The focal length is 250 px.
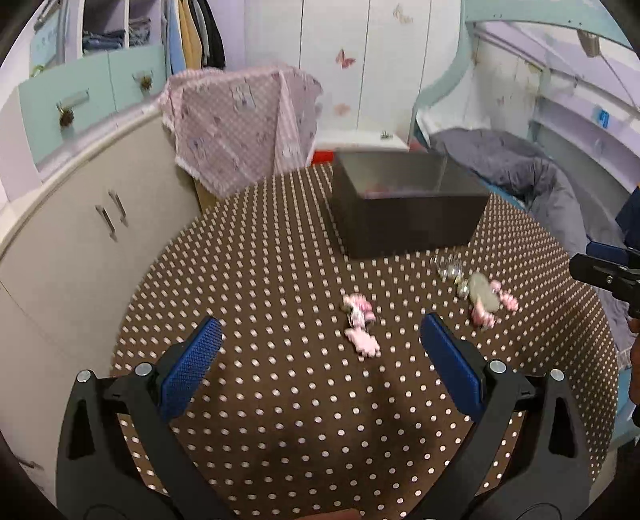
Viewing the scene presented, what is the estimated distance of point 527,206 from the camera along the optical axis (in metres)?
0.836

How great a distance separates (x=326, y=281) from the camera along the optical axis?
0.665ft

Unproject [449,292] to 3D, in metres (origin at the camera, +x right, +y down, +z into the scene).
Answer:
(0.112, 0.039, 0.193)

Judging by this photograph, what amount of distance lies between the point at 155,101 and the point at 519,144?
6.213 feet

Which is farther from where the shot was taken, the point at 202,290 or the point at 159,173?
the point at 159,173

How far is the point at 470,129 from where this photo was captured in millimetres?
1219

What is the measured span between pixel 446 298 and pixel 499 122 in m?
1.982

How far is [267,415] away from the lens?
0.121m

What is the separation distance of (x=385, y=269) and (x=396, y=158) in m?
0.112

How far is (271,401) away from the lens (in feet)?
0.420

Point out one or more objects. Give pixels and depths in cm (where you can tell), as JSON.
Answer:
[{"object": "brown dotted tablecloth", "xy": [260, 280], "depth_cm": 19.9}, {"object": "white cabinet", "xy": [80, 240]}, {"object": "dark box", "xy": [404, 204], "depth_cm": 18.4}, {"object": "pink checked cloth", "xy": [244, 128], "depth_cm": 79.8}]

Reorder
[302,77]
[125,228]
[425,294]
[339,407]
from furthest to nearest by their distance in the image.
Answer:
[302,77] → [125,228] → [425,294] → [339,407]

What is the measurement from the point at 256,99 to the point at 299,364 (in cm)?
86.0

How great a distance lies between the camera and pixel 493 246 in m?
0.240

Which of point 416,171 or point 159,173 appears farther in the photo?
point 159,173

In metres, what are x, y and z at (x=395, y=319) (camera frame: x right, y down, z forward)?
(0.056, 0.054, 0.176)

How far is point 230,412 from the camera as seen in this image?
0.119 metres

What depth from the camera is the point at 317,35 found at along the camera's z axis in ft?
3.475
